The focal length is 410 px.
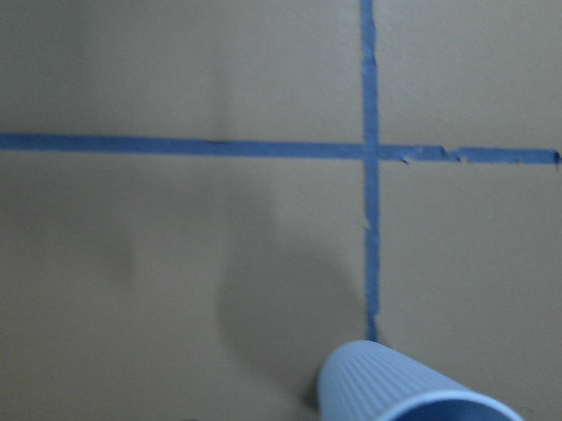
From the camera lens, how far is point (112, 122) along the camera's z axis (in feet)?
0.796

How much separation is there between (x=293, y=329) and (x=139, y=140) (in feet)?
0.485

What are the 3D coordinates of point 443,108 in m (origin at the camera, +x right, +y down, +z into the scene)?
(0.104, -0.067, 0.262)

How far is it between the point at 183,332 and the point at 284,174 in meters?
0.114

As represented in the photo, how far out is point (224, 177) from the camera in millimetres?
249

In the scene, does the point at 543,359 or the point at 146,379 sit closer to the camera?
the point at 146,379

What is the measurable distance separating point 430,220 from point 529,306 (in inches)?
3.48

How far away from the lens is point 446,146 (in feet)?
0.859

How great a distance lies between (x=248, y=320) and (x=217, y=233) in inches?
2.22

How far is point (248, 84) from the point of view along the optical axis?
250 millimetres

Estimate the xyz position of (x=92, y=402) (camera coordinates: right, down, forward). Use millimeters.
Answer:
(-111, 112, 240)

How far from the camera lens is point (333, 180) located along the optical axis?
0.255 m

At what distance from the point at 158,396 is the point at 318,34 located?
0.241 meters

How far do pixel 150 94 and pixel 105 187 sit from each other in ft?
0.202

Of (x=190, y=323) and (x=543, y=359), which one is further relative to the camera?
(x=543, y=359)

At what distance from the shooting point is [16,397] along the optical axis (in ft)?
0.775

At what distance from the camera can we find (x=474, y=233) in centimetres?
26.4

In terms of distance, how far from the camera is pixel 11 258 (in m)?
0.237

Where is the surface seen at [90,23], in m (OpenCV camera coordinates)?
(-0.113, -0.113, 0.241)

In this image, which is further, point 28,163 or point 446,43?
point 446,43

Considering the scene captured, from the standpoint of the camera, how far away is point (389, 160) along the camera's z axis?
258 mm
